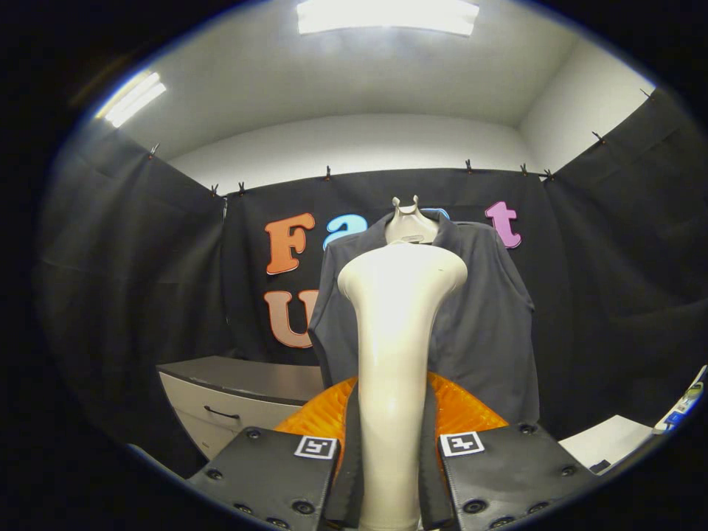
The spot at (431, 116) or the cream glossy plastic garment steamer at (396, 332), which one's closer? cream glossy plastic garment steamer at (396, 332)
Estimate how far from the lens the dark grey collared shirt at (488, 324) is. Use cm. Digits only. 41.4
In this image, which is closer: the spot at (513, 197) or the spot at (231, 171)? spot at (513, 197)
Tell me if the spot at (481, 358) is beyond 26 centimeters from the camera. Reply YES or NO. YES
Could you estimate how far the spot at (237, 163) is from the camera, in cm? Digits only. 225.7
How much farther than the spot at (293, 390) is the spot at (541, 206) from the camera, in cm? Digits only. 60.5
